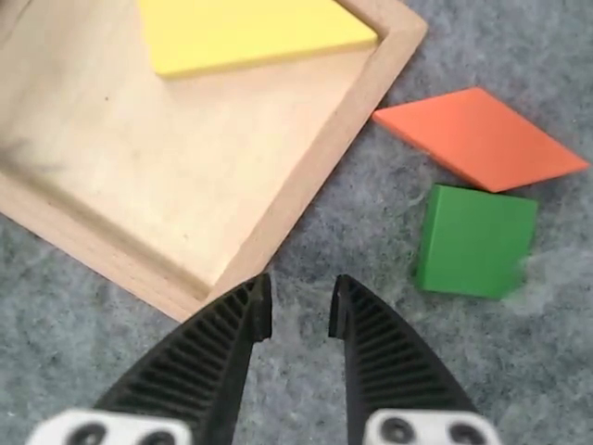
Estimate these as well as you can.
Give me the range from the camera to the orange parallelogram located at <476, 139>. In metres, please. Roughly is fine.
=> approx. 0.14 m
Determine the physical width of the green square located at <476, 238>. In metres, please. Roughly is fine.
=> approx. 0.04 m
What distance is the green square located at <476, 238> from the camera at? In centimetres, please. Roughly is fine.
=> approx. 14 cm
